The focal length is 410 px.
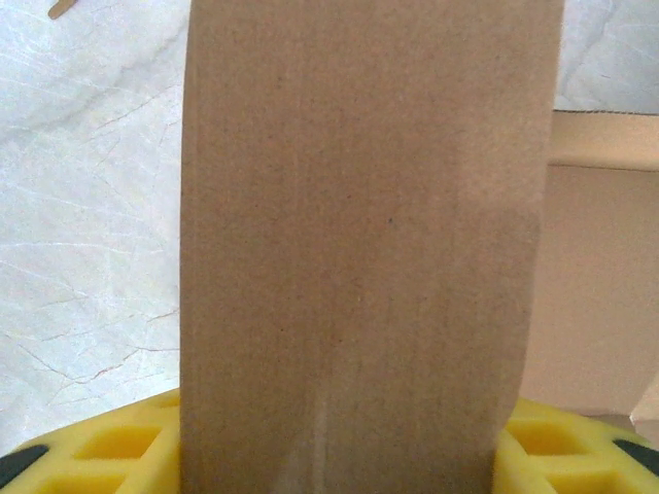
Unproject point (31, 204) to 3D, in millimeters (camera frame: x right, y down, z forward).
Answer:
(-142, -21, 194)

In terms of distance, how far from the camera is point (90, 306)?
0.20m

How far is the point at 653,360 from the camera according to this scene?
0.23m

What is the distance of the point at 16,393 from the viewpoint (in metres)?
0.20

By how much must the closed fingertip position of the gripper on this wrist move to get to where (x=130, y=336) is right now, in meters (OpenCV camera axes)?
(-0.100, 0.010, 0.113)

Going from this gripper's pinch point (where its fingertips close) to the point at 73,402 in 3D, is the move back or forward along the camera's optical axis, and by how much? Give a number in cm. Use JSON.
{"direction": "forward", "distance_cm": 11.4}

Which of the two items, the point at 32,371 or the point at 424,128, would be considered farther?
the point at 32,371

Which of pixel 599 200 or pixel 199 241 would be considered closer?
pixel 199 241

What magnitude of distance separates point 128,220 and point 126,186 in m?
0.02

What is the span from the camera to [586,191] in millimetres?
208

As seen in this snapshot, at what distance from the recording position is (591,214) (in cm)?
20.9

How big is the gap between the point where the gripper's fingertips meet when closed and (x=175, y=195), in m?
0.14

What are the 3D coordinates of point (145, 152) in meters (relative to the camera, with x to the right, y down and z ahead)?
(-0.087, -0.047, 0.196)

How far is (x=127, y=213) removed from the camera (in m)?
0.20

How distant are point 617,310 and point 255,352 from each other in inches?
9.34

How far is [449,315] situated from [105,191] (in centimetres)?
19.0

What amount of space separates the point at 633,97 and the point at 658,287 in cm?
10.5

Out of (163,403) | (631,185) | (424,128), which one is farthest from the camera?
(631,185)

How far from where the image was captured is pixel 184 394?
0.199 ft

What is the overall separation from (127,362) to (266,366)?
0.588ft

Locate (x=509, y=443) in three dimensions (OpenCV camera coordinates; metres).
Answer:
(0.029, 0.031, 0.063)

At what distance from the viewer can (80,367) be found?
205mm

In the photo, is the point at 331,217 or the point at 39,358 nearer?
the point at 331,217

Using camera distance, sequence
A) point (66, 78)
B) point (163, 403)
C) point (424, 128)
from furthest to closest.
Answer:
point (66, 78) → point (163, 403) → point (424, 128)

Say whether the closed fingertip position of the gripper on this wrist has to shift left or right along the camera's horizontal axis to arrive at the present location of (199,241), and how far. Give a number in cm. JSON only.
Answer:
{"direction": "left", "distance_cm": 1.9}

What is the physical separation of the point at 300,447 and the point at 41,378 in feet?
0.67

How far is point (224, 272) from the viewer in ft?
0.19
